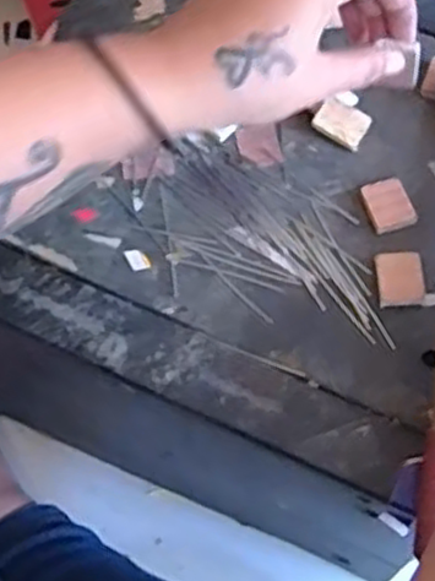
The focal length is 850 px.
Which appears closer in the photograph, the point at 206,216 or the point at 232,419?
the point at 232,419

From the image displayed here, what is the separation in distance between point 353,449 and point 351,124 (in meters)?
0.162

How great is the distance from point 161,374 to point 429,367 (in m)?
0.115

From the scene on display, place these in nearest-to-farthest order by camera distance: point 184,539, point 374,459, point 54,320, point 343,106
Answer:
point 374,459 < point 54,320 < point 343,106 < point 184,539

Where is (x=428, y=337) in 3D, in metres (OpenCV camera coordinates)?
(0.092, 0.021, 0.367)

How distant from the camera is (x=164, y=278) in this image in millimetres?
387

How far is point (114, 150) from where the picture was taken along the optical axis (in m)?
0.342

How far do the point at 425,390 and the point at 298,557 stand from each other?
0.667ft

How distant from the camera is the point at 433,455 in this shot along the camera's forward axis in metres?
0.334

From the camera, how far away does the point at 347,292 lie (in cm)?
38.0

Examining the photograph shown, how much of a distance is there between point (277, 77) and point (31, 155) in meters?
0.104

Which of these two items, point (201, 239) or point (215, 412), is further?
point (201, 239)

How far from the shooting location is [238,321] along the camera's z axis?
0.376 m

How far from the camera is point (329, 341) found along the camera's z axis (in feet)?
1.217

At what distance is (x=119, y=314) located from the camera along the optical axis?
38.1cm

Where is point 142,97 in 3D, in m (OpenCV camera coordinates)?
(-0.029, -0.077, 0.343)

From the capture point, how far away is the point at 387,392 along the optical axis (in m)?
0.356

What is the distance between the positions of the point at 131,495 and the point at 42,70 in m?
0.313

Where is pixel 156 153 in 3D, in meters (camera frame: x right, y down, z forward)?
(-0.029, -0.066, 0.415)

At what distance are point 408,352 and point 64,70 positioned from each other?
0.182m

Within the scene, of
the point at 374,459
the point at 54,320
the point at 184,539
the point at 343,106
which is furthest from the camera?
the point at 184,539

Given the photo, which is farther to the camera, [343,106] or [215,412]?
[343,106]

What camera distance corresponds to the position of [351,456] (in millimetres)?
346
